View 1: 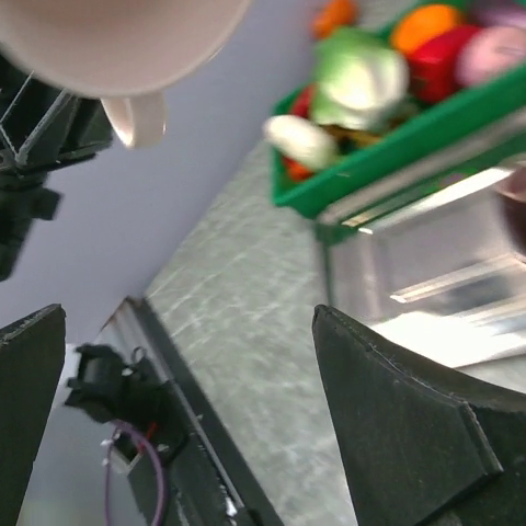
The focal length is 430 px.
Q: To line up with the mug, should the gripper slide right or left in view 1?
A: Left.
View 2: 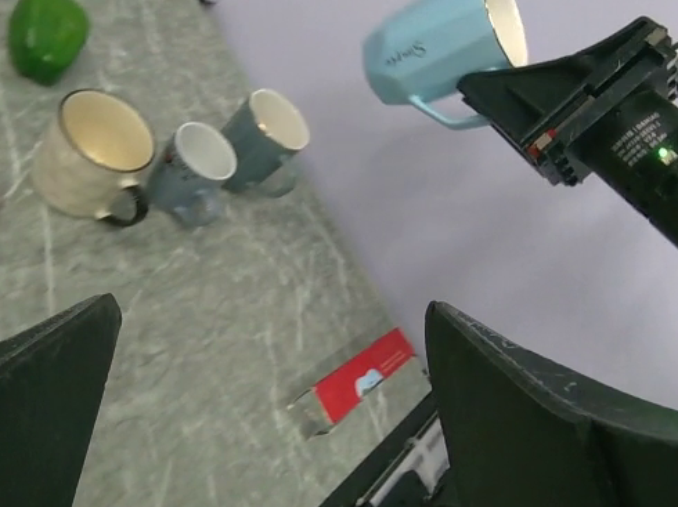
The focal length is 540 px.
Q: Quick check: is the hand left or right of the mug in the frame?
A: Left.
